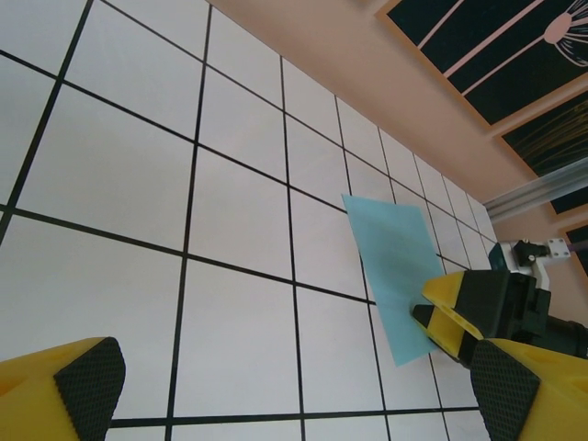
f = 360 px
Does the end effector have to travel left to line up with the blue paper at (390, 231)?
nope

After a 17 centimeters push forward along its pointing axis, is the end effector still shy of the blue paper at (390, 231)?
yep

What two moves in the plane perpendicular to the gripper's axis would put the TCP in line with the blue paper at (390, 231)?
right by 12.1 centimeters, then down by 14.2 centimeters

